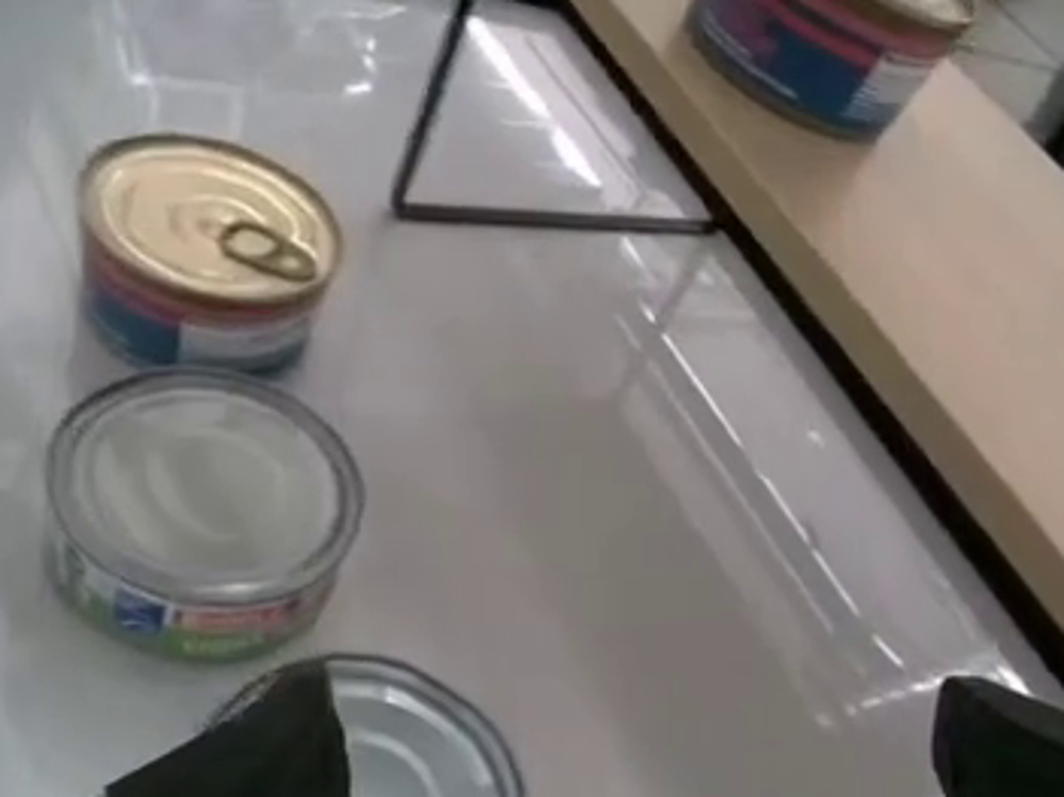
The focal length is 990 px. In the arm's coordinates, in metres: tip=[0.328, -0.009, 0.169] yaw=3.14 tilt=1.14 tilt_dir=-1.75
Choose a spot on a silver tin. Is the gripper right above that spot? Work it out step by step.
Silver tin: pixel (204, 480)
Going straight down, the gripper lands: below the image
Gap right in the image ≈ -0.071 m
Gap up in the image ≈ 0.145 m
Image right, in the arm's axes = (cos(yaw), sin(yaw)) = (cos(3.14), sin(3.14)) = (-1.000, 0.002)
Image up, in the arm's axes = (-sin(yaw), cos(yaw)) = (-0.002, -1.000)
Move = gap right · image right + gap up · image up = -0.071 · (-1.000, 0.002) + 0.145 · (-0.002, -1.000) = (0.071, -0.145) m
Goal = tip + move = (0.328, -0.009) + (0.071, -0.145) = (0.399, -0.154) m
Length of the move = √(0.071² + (-0.145)²) = 0.161 m
Lined up (within 0.02 m)? 0.161 ≥ 0.02, so no
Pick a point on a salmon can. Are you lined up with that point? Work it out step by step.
Salmon can: pixel (210, 253)
Going straight down, the gripper lands: below the image
Gap right in the image ≈ -0.092 m
Gap up in the image ≈ 0.231 m
Image right, in the arm's axes = (cos(yaw), sin(yaw)) = (cos(3.14), sin(3.14)) = (-1.000, 0.002)
Image up, in the arm's axes = (-sin(yaw), cos(yaw)) = (-0.002, -1.000)
Move = gap right · image right + gap up · image up = -0.092 · (-1.000, 0.002) + 0.231 · (-0.002, -1.000) = (0.092, -0.231) m
Goal = tip + move = (0.328, -0.009) + (0.092, -0.231) = (0.420, -0.240) m
Length of the move = √(0.092² + (-0.231)²) = 0.249 m
Lined up (within 0.02 m)? 0.249 ≥ 0.02, so no
